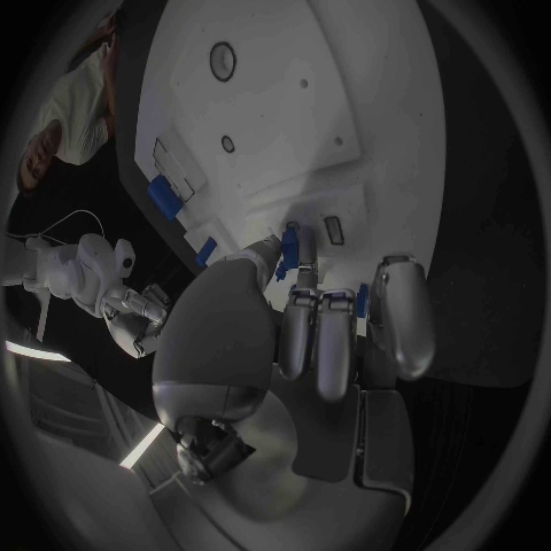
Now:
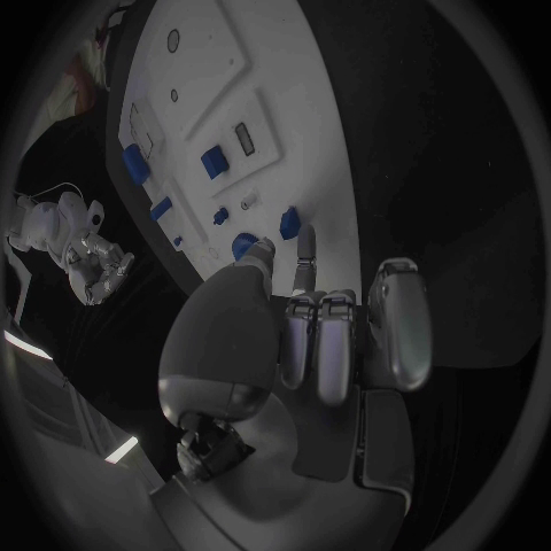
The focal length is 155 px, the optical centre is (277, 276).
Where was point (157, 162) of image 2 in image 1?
[194, 198]
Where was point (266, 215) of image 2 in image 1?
[335, 281]
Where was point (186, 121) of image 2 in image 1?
[247, 179]
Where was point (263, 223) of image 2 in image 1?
[330, 285]
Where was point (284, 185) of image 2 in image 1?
[362, 269]
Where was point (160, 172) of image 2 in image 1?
[197, 208]
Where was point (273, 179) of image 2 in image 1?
[353, 262]
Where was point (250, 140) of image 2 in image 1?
[342, 234]
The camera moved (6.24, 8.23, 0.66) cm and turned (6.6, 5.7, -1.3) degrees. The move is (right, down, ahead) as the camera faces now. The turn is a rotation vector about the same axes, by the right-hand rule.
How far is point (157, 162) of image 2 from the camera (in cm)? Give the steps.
Same point in image 1: (194, 198)
Lens distortion: too large to triangulate
Depth by eye ~ 18.7 cm
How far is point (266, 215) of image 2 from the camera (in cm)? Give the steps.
Same point in image 1: (335, 281)
Lens distortion: too large to triangulate
Depth by eye ~ 17.1 cm
